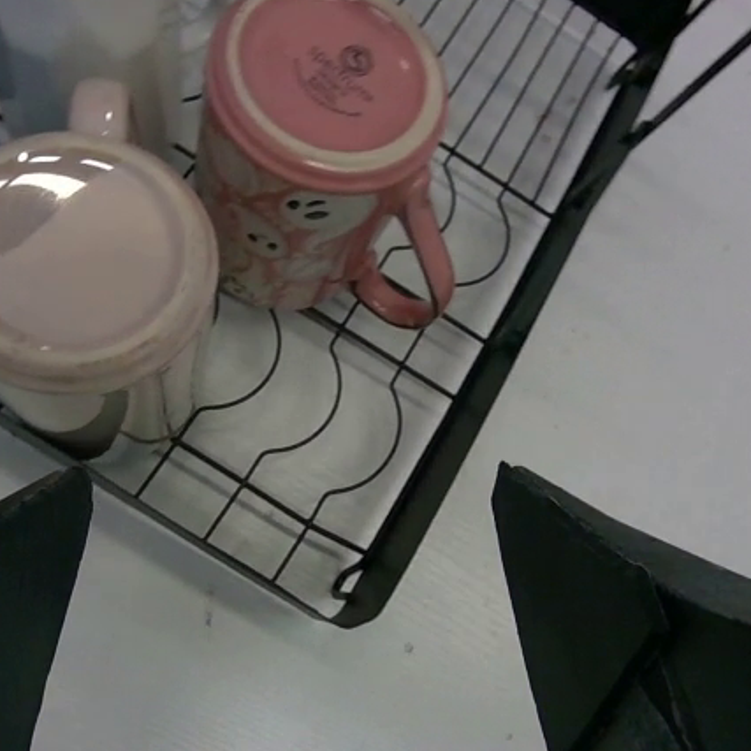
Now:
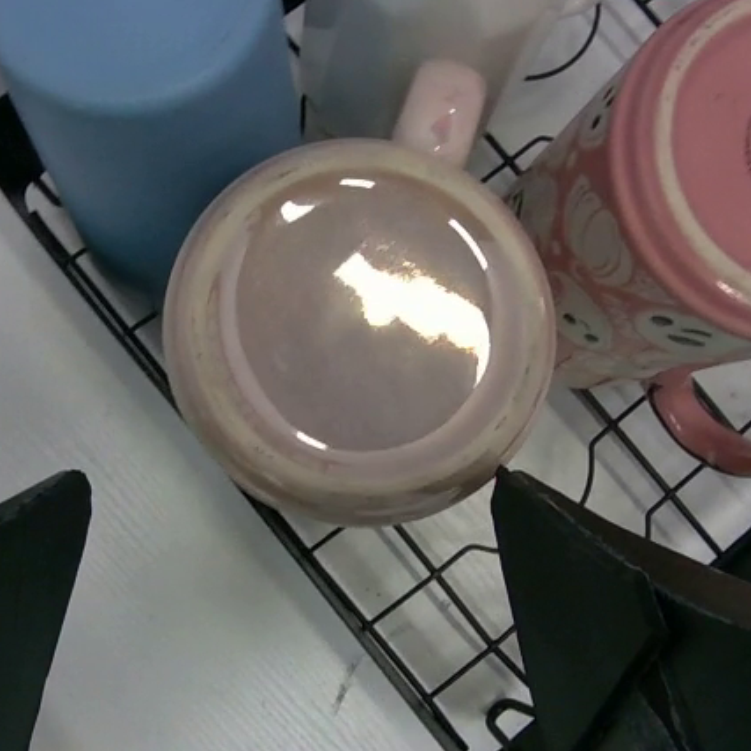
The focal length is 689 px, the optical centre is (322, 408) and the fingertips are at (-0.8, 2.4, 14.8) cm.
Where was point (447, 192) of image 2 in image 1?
[107, 152]
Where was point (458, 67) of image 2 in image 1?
[103, 80]
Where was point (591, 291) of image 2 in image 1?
[249, 205]
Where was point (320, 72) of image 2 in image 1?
[21, 126]
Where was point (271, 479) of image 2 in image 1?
[31, 371]
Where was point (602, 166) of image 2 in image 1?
[212, 113]
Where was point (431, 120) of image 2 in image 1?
[91, 117]
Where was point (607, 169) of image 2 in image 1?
[214, 113]
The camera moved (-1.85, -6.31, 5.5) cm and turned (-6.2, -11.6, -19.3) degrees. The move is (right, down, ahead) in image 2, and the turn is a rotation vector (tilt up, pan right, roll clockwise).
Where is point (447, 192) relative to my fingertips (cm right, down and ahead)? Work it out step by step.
Match in image 1: (107, 152)
Lens distortion: small
Corrected for the turn = (107, 152) rotated by (6.2, 11.6, 19.3) degrees = (353, 38)
Disparity in y = 38 - 192 = -154 px
Pixels from centre = 38 - 408 = -370 px
Depth = (focal length * move down - pixels from centre * move ahead) / disparity = (689 * (-6.31) - (-370) * 5.5) / (-154) = (-4347.59 - (-2035)) / (-154) = -2312.59 / (-154) = 15.0 cm
Right of the camera = (x - centre x) * depth / focal length = (447 - 322) * 15.0 / 689 = 2.7 cm
Down from the camera = (y - centre y) * depth / focal length = (192 - 408) * 15.0 / 689 = -4.7 cm
From the fingertips = (right, down, depth) - fingertips = (2.7, -4.7, 15.0) - (-0.8, 2.4, 14.8) = (3.5, -7.1, 0.2) cm
If I closed now, would that point be between the fingertips? no
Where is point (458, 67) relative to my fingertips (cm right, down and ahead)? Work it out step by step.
Match in image 1: (103, 80)
Lens distortion: small
Corrected for the turn = (103, 80) rotated by (6.2, 11.6, 19.3) degrees = (373, -39)
Disparity in y = -39 - 67 = -106 px
Pixels from centre = -39 - 408 = -447 px
Depth = (focal length * move down - pixels from centre * move ahead) / disparity = (689 * (-6.31) - (-447) * 5.5) / (-106) = (-4347.59 - (-2458.5)) / (-106) = -1889.09 / (-106) = 17.8 cm
Right of the camera = (x - centre x) * depth / focal length = (458 - 322) * 17.8 / 689 = 3.5 cm
Down from the camera = (y - centre y) * depth / focal length = (67 - 408) * 17.8 / 689 = -8.8 cm
From the fingertips = (right, down, depth) - fingertips = (3.5, -8.8, 17.8) - (-0.8, 2.4, 14.8) = (4.3, -11.2, 3.0) cm
If I closed now, would that point be between the fingertips? no
